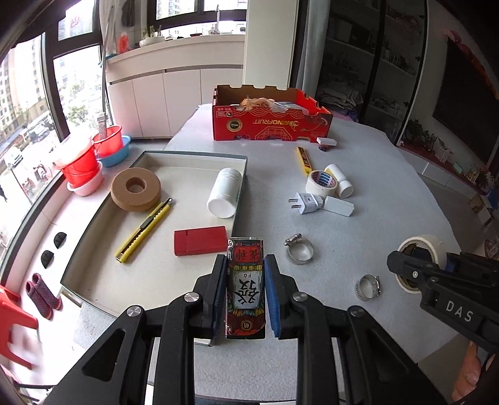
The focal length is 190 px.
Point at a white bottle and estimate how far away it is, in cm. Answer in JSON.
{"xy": [225, 192], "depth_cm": 25.2}
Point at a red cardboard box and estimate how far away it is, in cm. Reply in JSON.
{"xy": [268, 118], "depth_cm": 39.6}
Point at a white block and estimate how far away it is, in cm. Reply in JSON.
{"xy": [338, 207], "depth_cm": 28.5}
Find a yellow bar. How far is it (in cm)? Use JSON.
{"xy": [304, 159], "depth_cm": 38.0}
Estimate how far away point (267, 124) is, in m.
0.407
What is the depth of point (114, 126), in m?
1.220
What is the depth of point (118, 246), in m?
0.226
